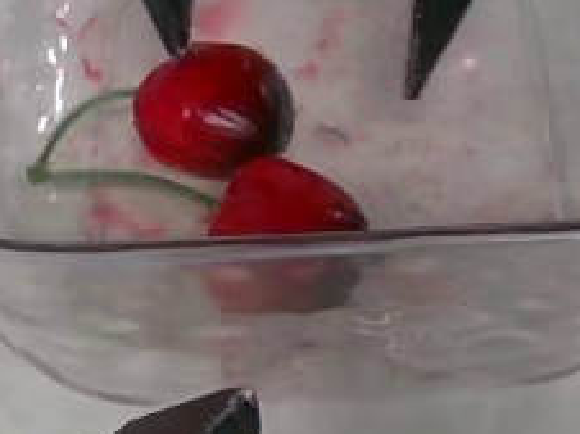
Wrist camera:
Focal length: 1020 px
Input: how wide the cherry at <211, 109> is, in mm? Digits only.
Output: 30
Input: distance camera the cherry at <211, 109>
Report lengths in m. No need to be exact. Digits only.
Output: 0.20
